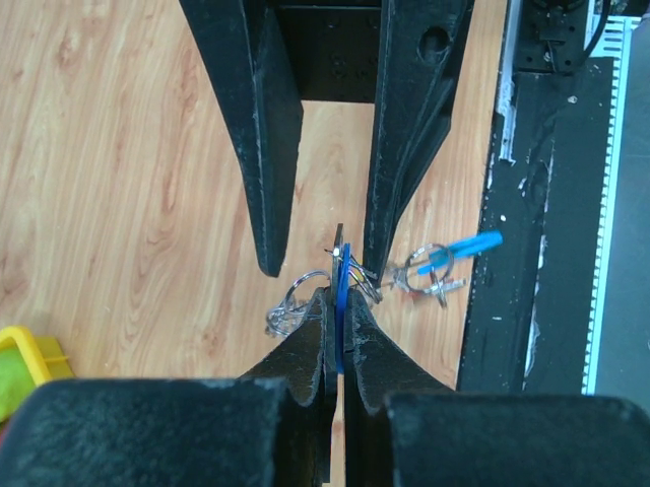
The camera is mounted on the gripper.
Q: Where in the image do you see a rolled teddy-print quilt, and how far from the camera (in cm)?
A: This photo doesn't show any rolled teddy-print quilt.
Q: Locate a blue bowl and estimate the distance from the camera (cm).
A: This image doesn't seem to have a blue bowl in it.
